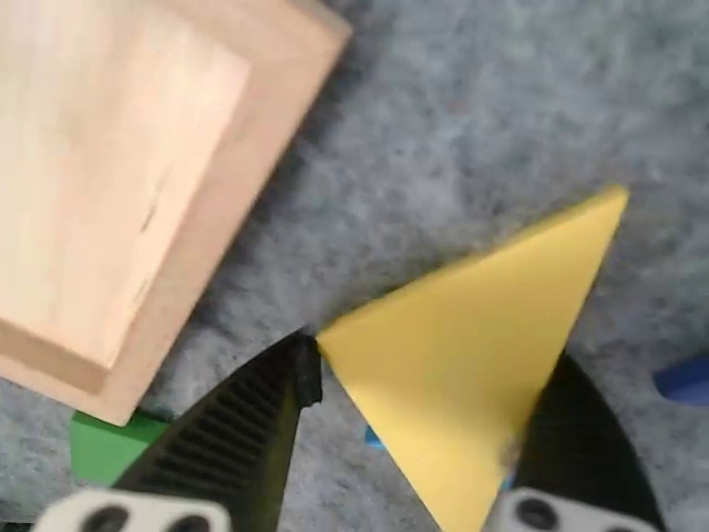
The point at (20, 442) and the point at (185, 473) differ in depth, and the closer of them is the point at (185, 473).
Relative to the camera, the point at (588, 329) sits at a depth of 10.3 cm.
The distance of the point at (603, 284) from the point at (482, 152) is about 3.6 cm.
